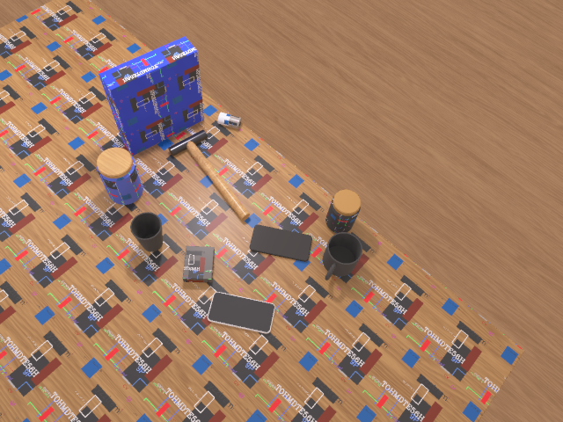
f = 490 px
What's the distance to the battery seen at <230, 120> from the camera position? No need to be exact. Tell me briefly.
The camera is 1.4 metres from the battery seen at <230, 120>.
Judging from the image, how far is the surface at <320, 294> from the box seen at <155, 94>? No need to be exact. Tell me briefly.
Best guess: 0.6 metres.
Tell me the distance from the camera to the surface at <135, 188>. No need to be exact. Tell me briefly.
Maybe 1.2 metres.
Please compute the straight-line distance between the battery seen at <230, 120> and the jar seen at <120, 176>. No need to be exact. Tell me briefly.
Around 0.4 metres, point to point.
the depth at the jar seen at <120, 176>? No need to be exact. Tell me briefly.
Somewhere near 1.2 metres.
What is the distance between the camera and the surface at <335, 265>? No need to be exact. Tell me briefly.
About 1.2 metres.
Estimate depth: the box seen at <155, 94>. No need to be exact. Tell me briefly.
It's roughly 1.2 metres from the lens.
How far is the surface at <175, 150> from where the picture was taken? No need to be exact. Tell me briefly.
About 1.3 metres from the camera.
